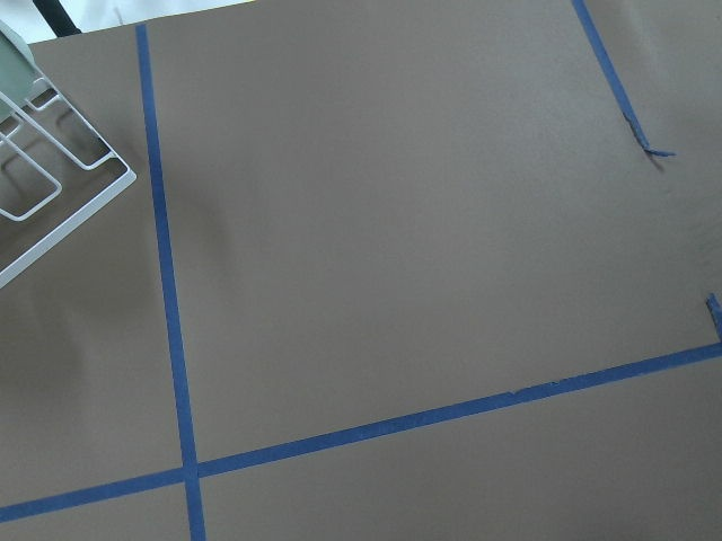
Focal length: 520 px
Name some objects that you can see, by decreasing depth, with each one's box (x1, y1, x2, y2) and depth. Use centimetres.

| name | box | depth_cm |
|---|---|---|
| blue tape | [572, 0, 676, 157] | 45.9 |
| white wire dish rack | [0, 21, 135, 287] | 43.2 |
| blue tape | [135, 25, 206, 541] | 40.7 |
| blue tape | [199, 344, 722, 478] | 36.9 |
| blue tape | [0, 469, 183, 523] | 36.4 |
| pale green plate | [0, 21, 36, 121] | 35.8 |

